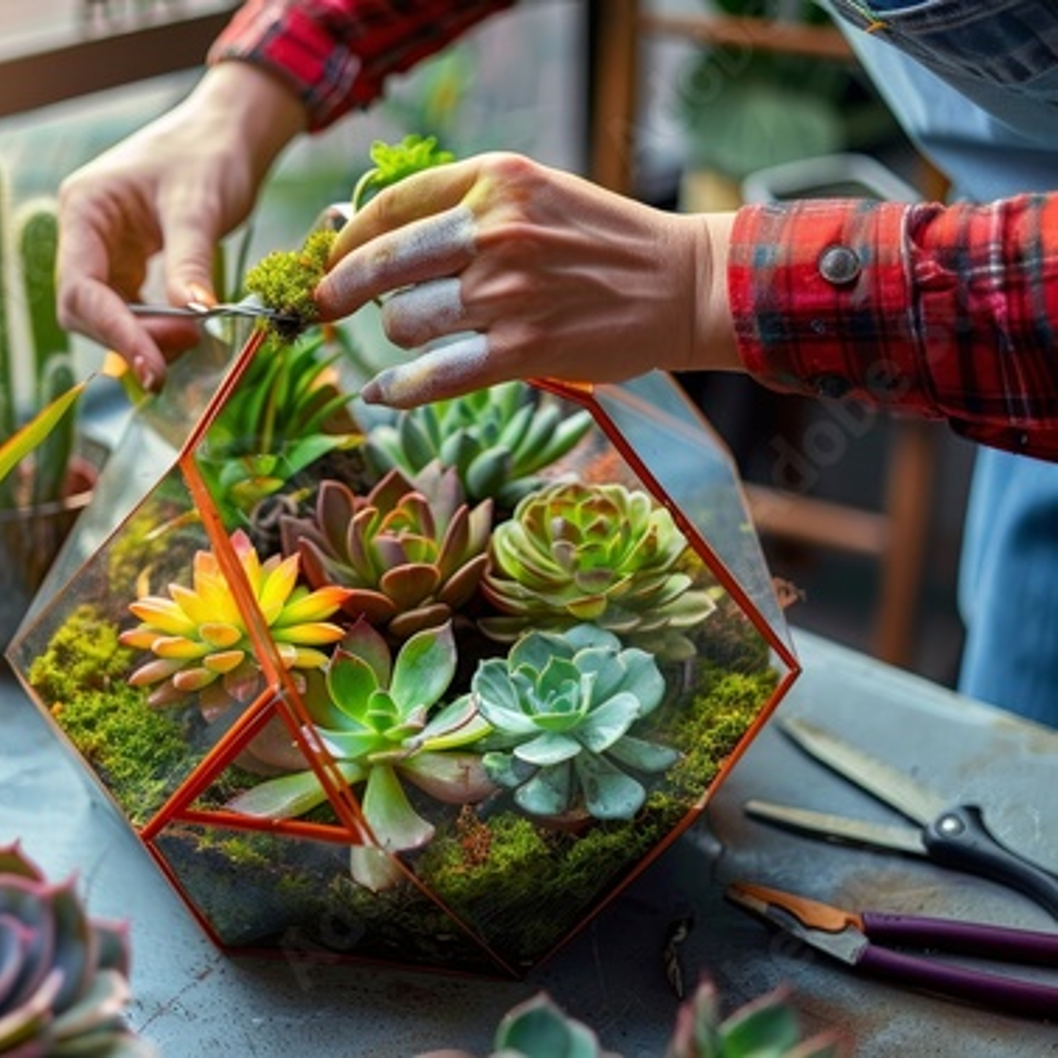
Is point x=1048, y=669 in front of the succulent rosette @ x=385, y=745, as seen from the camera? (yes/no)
no

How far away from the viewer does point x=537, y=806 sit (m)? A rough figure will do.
0.85

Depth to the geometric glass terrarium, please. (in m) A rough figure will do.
0.88

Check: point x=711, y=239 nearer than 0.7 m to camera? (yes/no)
no

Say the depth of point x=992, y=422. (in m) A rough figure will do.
0.88

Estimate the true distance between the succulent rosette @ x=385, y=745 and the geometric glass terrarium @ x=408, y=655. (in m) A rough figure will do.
0.04

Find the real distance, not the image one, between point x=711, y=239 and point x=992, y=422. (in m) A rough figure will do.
0.12

